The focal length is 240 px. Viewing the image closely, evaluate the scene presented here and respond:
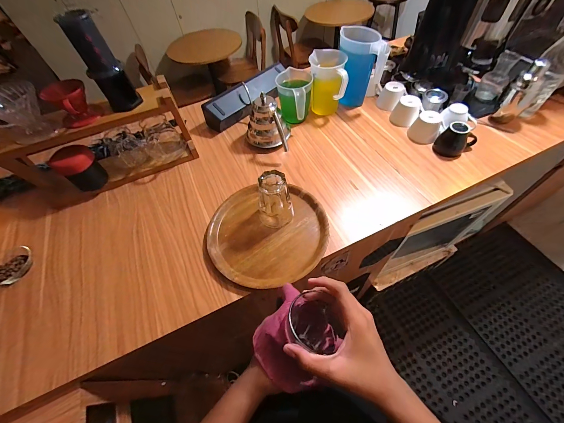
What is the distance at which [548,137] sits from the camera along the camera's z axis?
73.8 centimetres

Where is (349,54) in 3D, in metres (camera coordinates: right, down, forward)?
(0.211, -0.491, 0.762)

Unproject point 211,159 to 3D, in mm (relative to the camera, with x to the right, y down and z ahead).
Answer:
(-223, -165, 771)

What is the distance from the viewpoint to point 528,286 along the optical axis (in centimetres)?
137.9

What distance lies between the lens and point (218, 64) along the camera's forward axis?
1994 millimetres

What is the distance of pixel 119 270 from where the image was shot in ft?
1.923

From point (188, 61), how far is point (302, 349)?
211.9cm

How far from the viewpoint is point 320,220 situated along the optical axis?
0.605m

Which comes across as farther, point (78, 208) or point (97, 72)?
point (78, 208)

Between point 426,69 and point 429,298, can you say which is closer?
point 426,69

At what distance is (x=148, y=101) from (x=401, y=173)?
71.0 centimetres

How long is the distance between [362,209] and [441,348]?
1.121 metres

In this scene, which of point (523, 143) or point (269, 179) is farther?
point (523, 143)

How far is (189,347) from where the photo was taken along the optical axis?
0.855 meters

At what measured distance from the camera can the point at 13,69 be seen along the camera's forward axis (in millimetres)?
1819

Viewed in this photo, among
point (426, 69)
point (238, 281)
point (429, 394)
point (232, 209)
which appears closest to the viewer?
point (238, 281)

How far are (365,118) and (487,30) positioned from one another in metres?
0.384

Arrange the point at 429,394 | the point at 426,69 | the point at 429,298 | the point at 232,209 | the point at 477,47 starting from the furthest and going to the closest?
the point at 429,298, the point at 429,394, the point at 426,69, the point at 477,47, the point at 232,209

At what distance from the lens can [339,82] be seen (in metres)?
0.755

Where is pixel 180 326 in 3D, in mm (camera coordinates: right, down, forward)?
(-211, 238, 508)

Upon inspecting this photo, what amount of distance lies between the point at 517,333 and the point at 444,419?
582 mm

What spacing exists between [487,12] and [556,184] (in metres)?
1.423

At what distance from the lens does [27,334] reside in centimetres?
51.2
